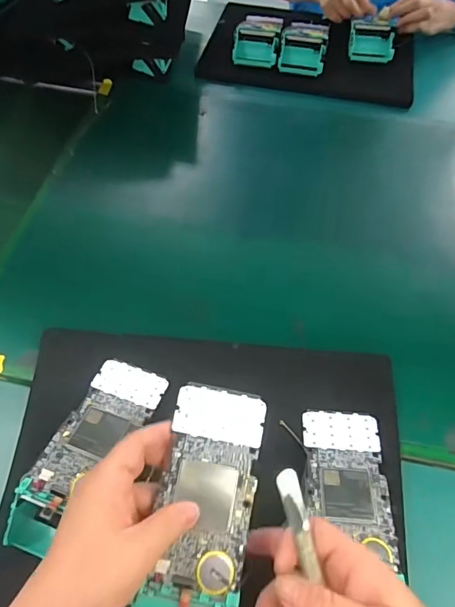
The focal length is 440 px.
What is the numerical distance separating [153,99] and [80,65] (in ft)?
0.441

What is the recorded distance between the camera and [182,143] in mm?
723

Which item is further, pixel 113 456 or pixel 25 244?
pixel 25 244

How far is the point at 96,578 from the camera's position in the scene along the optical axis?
24.1cm

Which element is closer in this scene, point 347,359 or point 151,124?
point 347,359

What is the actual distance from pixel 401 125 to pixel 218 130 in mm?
294

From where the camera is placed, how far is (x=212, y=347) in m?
0.443

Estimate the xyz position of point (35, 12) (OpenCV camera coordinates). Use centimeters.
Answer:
(-30.1, -45.6, 68.9)

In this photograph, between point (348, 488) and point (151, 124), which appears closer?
point (348, 488)

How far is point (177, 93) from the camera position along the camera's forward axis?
0.735 metres

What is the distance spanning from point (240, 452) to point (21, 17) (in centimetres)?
75.7

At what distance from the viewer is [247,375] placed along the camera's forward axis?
427mm

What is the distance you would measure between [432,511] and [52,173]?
2.294 ft

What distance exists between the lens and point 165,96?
725mm

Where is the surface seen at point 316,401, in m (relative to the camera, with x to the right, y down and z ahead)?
(0.083, 0.092, 0.409)

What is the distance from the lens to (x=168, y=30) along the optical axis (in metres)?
0.674

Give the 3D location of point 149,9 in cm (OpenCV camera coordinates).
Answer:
(-11.5, -43.1, 64.4)

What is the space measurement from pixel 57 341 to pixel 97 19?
515 millimetres

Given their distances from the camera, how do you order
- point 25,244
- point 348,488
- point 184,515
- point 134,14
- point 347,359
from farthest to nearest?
point 134,14
point 25,244
point 347,359
point 348,488
point 184,515

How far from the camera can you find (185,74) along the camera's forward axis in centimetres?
75.6

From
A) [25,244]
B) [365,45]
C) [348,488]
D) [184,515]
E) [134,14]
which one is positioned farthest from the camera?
[365,45]

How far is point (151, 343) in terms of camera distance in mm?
440

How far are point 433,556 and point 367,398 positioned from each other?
0.356 m
